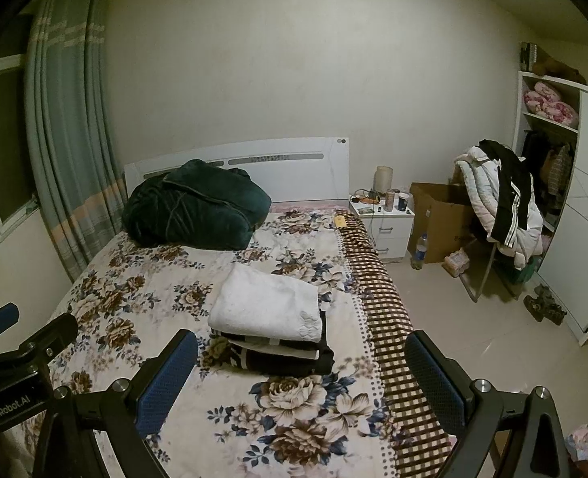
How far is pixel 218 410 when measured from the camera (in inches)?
20.62

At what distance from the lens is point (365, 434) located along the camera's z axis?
446 millimetres

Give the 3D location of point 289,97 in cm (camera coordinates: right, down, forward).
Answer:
(-3.5, -96.7, 150.7)

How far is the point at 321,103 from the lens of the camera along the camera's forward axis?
1538 mm

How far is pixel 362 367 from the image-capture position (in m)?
0.621

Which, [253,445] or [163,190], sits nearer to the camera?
[253,445]

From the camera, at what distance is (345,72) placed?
4.671ft

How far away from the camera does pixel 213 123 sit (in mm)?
1550

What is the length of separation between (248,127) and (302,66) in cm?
56.8

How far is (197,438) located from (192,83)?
189.4 cm

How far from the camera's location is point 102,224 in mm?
1409

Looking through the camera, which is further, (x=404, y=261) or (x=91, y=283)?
(x=404, y=261)

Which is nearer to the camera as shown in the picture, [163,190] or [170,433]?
[170,433]

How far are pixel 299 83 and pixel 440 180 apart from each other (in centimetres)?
136.4

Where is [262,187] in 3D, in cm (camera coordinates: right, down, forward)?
(-21.9, -36.6, 172.3)

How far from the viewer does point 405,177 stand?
1.805 metres

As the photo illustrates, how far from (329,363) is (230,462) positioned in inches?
14.81

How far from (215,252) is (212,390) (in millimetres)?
722

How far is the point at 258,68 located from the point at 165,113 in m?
0.715

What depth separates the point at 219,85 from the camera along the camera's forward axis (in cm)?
142.3

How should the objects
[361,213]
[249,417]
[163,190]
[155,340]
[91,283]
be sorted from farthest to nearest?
[361,213] → [163,190] → [91,283] → [155,340] → [249,417]

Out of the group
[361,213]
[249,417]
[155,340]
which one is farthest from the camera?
[361,213]

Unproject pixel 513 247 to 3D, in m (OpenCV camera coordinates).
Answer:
(1.307, 0.015, 1.060)
